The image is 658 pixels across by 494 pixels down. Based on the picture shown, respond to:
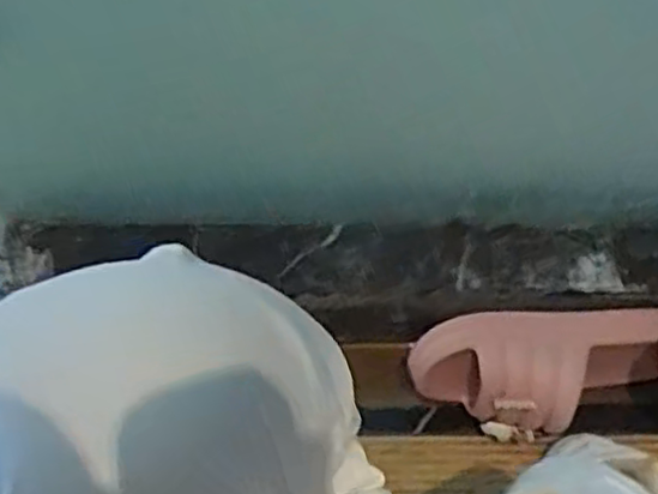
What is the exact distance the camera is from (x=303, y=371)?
314 millimetres

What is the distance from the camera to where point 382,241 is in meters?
0.752

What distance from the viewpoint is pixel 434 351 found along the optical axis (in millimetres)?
712

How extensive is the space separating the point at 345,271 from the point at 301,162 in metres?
0.112

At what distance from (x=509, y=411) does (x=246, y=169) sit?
0.306m

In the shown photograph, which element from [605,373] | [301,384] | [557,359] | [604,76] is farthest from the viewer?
[605,373]

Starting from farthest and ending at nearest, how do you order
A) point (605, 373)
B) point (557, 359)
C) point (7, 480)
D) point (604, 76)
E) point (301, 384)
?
point (605, 373), point (557, 359), point (604, 76), point (301, 384), point (7, 480)

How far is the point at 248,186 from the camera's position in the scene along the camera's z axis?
72.3 centimetres

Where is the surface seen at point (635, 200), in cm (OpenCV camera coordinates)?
(28.0, -4.2, 74.5)

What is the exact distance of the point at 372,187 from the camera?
0.727m

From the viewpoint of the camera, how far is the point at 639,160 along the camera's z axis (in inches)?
28.16

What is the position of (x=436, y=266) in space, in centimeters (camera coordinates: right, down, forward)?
(9.4, 1.7, 72.1)

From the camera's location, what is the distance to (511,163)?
0.710 m

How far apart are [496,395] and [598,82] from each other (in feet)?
0.897

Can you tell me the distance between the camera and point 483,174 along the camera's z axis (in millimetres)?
717

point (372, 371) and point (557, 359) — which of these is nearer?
point (557, 359)

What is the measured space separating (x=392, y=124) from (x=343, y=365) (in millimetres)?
321

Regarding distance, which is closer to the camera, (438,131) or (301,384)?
(301,384)

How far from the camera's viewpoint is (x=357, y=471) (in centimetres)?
34.8

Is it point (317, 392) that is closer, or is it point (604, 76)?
point (317, 392)

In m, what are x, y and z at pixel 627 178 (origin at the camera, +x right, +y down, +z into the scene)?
(0.265, -0.061, 0.727)

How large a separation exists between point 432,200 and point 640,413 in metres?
0.294

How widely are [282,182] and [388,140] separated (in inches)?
4.07
